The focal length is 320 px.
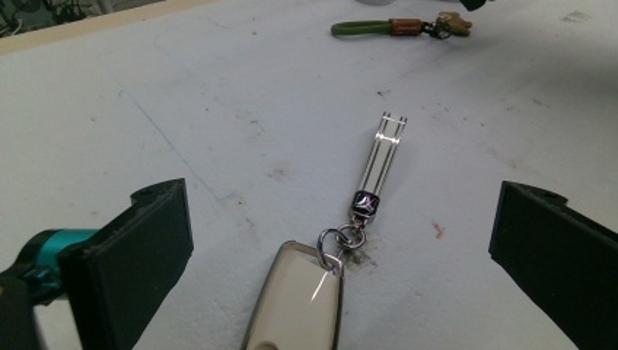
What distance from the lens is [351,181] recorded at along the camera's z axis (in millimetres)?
213

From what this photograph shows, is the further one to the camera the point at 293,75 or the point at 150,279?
the point at 293,75

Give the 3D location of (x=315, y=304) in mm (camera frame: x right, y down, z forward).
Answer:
(4, 60, 146)

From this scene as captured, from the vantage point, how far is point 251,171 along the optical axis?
0.699 feet

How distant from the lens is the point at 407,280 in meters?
0.170

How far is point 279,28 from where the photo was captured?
0.348 m

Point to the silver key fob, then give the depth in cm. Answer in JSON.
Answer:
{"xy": [303, 306], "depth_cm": 14.5}

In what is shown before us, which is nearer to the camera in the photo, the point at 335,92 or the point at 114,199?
the point at 114,199

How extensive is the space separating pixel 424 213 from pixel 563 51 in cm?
31.0

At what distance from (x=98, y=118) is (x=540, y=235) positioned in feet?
0.900

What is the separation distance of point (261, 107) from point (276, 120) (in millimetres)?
20

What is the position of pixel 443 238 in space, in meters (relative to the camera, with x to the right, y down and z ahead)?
(0.081, 0.039, 0.188)

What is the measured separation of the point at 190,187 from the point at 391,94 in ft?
0.611

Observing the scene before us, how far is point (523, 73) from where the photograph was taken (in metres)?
0.316

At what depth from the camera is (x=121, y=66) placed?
283 mm

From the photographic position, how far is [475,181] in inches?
8.63

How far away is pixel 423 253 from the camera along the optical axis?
0.594 ft
